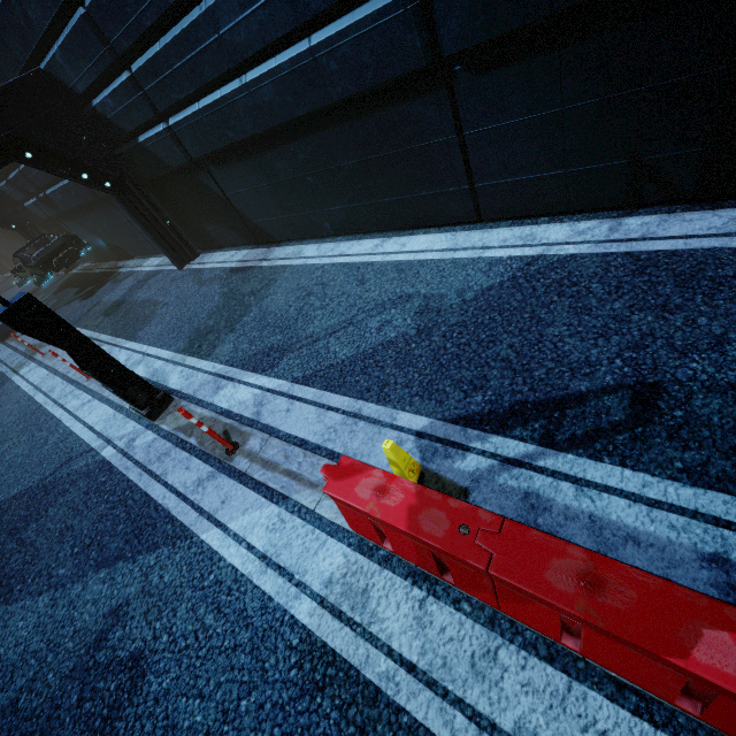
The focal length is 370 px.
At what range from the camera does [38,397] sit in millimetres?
9242

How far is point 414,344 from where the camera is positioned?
488 cm

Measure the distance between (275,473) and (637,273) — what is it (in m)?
4.76

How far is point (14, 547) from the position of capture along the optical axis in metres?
5.63

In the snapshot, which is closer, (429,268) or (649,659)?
(649,659)

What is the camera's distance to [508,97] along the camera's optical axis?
4516 millimetres

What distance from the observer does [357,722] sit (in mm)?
2631

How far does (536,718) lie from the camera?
2.29 m

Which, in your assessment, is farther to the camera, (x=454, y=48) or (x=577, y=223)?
(x=577, y=223)

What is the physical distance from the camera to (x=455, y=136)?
204 inches

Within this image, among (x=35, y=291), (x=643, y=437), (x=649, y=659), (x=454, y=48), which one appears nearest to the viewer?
(x=649, y=659)

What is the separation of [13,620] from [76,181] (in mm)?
9201

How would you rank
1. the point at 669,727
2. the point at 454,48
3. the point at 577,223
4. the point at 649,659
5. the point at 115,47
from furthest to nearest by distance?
the point at 115,47, the point at 577,223, the point at 454,48, the point at 669,727, the point at 649,659

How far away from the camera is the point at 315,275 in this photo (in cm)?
731

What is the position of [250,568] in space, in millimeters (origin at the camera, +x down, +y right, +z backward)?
(2051, -1205, -3762)

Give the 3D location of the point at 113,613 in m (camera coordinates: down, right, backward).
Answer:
(2.74, -2.84, -4.10)

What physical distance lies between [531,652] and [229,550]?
302 cm

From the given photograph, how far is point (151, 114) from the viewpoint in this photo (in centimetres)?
752

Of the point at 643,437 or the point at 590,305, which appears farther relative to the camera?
the point at 590,305

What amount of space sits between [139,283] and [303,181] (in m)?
7.91

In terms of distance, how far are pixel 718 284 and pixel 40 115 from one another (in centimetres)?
1253

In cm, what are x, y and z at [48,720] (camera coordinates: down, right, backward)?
(345, -312, -360)

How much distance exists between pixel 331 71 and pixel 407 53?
3.91 ft
